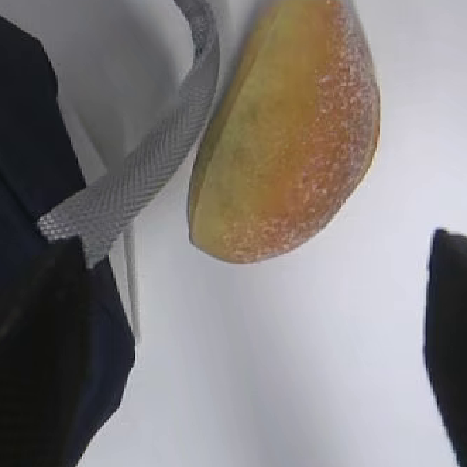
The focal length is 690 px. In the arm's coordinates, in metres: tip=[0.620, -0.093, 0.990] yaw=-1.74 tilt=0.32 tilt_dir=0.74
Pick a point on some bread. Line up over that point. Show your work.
Bread: at (288, 147)
Where the gripper would land: (341, 124)
Error right in the picture ≈ -0.018 m
Error up in the picture ≈ -0.007 m
Picture right, in the arm's axes = (cos(yaw), sin(yaw)) = (cos(-1.74), sin(-1.74)) = (-0.168, -0.986)
Picture up, in the arm's axes = (-sin(yaw), cos(yaw)) = (0.986, -0.168)
Move = error right × picture right + error up × picture up = -0.018 × (-0.168, -0.986) + (-0.007) × (0.986, -0.168) = (-0.004, 0.019) m
New position = tip + move = (0.620, -0.093) + (-0.004, 0.019) = (0.616, -0.074) m
Length of the move = √((-0.004)² + 0.019²) = 0.019 m
Lined up before the move (within 0.02 m)? 0.019 < 0.02, so yes
